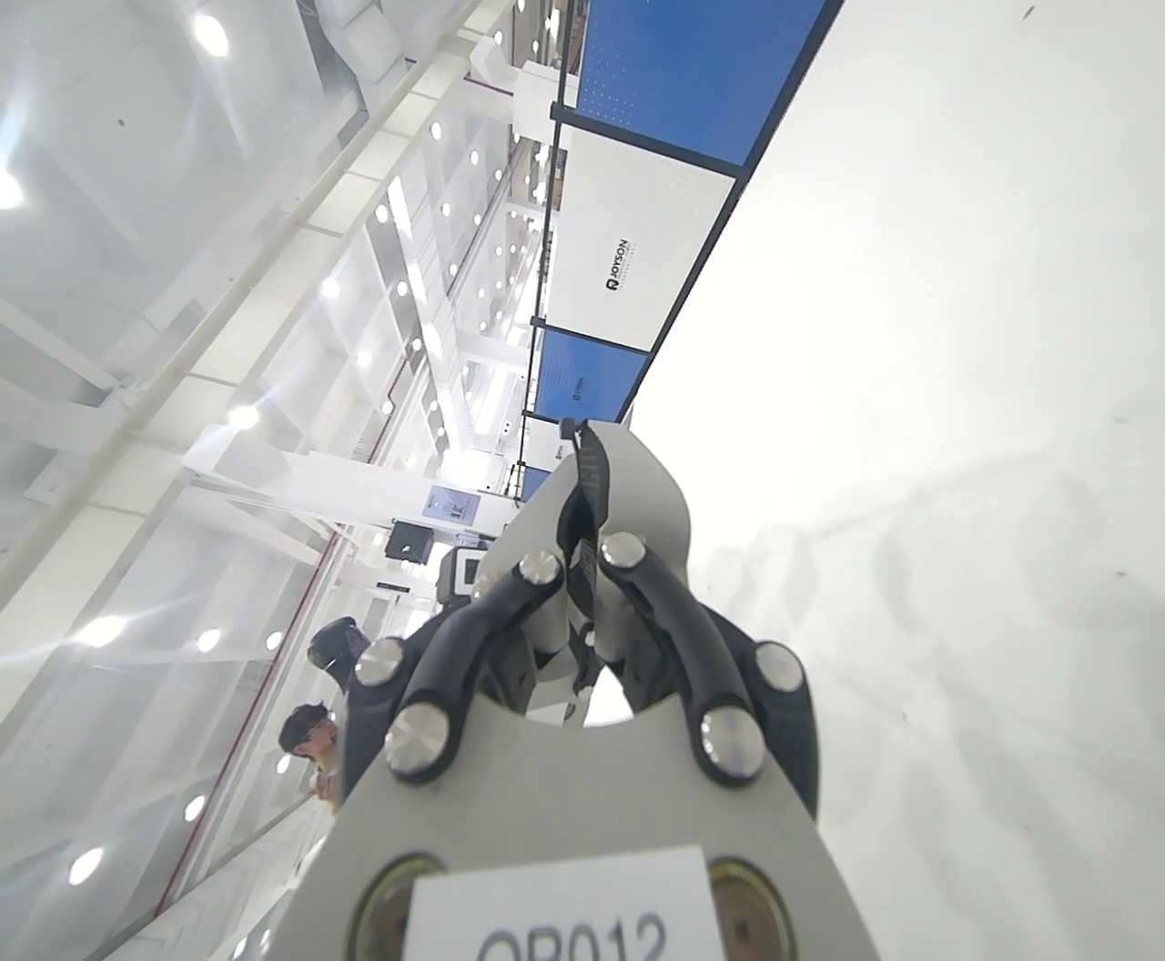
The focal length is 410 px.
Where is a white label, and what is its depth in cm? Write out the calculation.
Position in the image: (644, 905)
Endpoints: (411, 903), (713, 903)
Size in the image = 713 - 411 = 302 px
True size ≈ 3.3 cm
Depth = focal length * true size / size in the image = 410 * 3.3 / 302 = 4.5 cm
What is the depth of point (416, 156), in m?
4.542
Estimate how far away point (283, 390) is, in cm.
405.2
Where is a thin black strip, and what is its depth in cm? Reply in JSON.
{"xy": [560, 111], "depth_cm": 184.3}
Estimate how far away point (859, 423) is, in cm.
17.2
